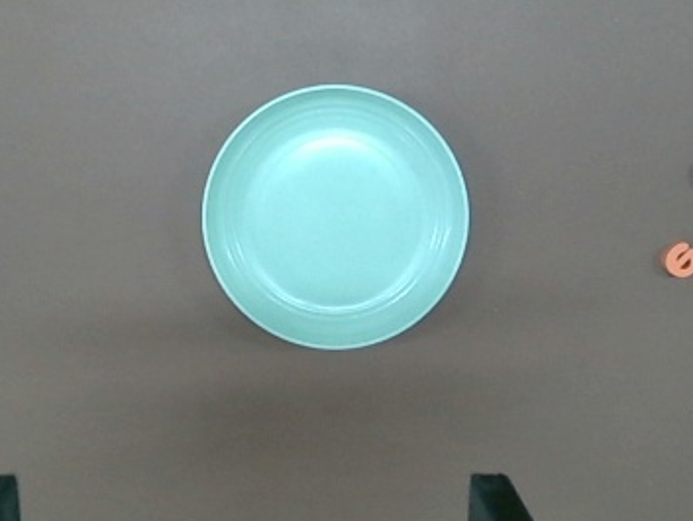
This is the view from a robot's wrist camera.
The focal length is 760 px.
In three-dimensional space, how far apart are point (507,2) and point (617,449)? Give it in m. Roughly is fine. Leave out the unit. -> 0.36
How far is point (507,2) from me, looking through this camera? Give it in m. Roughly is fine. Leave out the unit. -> 0.57
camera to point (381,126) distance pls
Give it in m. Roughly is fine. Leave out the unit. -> 0.57
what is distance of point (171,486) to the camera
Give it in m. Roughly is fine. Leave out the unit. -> 0.62
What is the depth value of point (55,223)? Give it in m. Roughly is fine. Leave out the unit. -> 0.58
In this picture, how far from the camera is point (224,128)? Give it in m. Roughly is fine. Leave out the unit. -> 0.57
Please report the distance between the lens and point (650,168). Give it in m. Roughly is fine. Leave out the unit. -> 0.59
